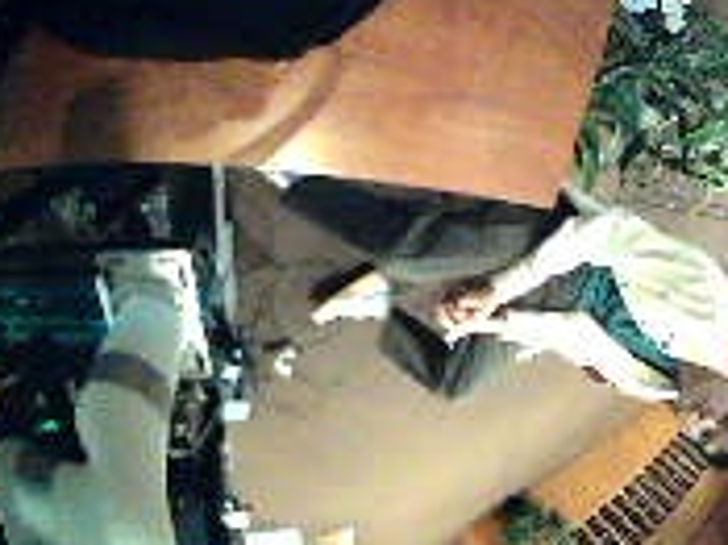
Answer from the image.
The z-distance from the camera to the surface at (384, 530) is 263 cm.
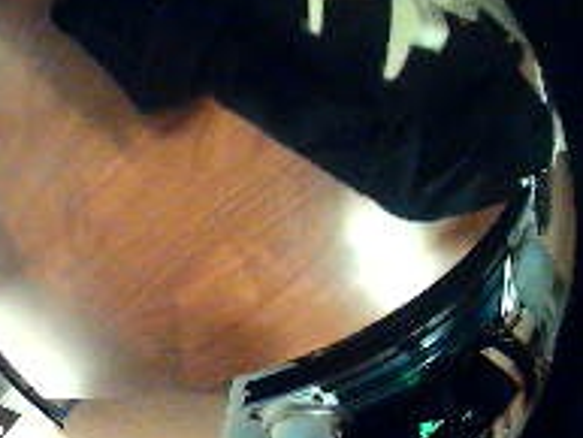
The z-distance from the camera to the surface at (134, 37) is 9 cm.
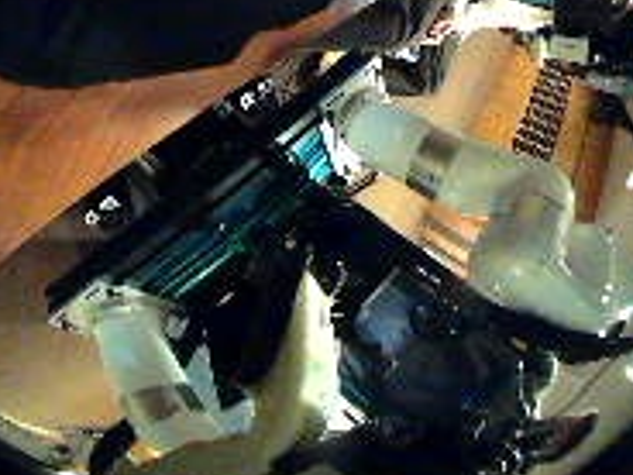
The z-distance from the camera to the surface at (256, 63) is 15 cm.
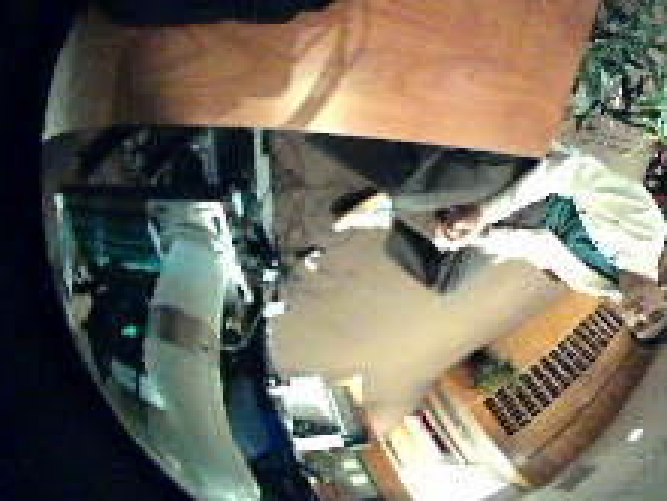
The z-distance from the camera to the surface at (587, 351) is 277 cm.
